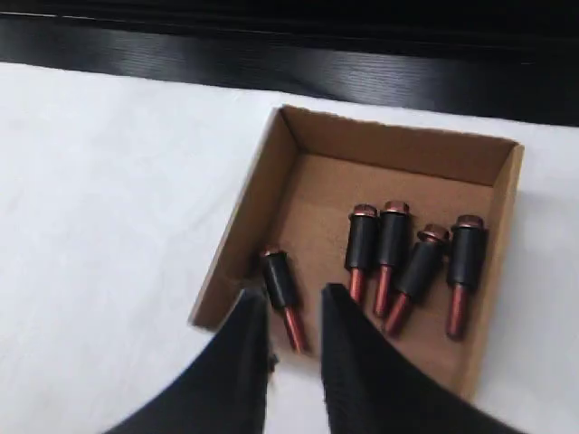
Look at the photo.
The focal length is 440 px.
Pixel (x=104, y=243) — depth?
31.2 centimeters
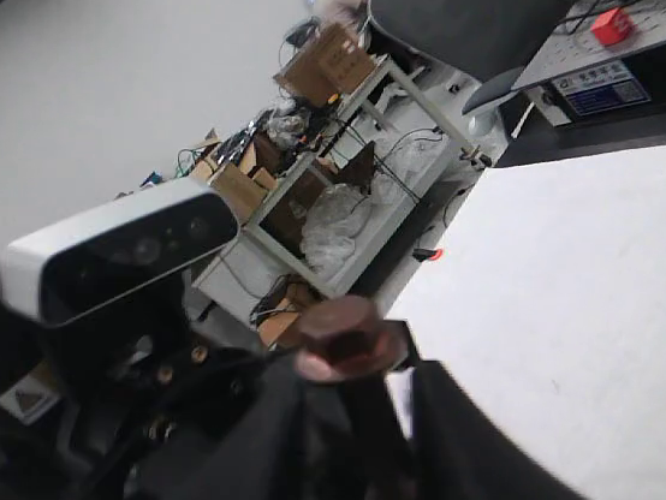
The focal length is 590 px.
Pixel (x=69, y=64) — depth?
331.4 centimeters
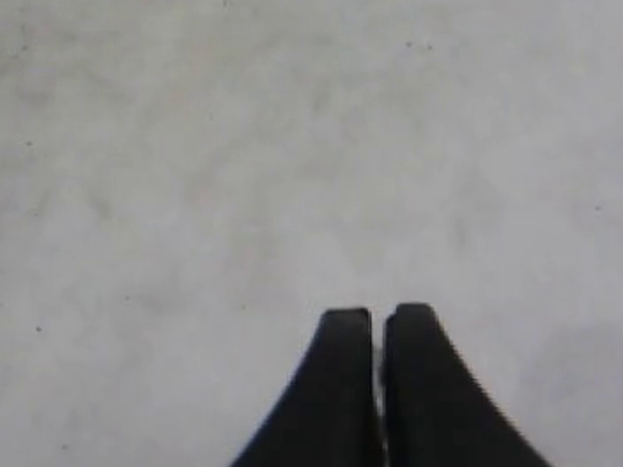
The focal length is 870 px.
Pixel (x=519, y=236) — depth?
18.8 centimeters
